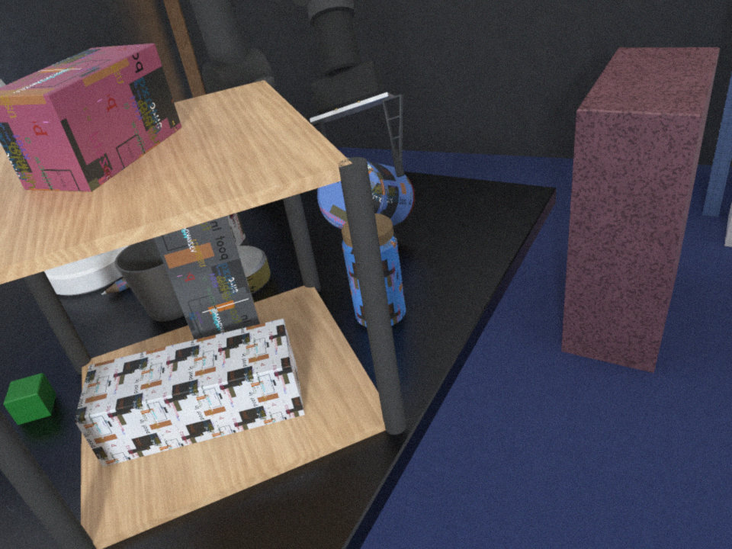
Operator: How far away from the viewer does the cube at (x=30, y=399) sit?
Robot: around 25.0 inches
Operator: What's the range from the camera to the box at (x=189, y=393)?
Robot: around 21.4 inches
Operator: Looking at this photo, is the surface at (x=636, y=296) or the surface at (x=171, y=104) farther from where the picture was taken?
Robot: the surface at (x=636, y=296)
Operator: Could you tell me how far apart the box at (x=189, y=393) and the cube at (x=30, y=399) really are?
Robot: around 8.6 inches
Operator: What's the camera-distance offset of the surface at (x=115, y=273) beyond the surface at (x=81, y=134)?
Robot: around 17.1 inches
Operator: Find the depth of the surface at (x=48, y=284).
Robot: around 25.4 inches
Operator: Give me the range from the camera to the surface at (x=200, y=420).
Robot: around 22.2 inches
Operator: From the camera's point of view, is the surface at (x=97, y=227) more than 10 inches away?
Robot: yes
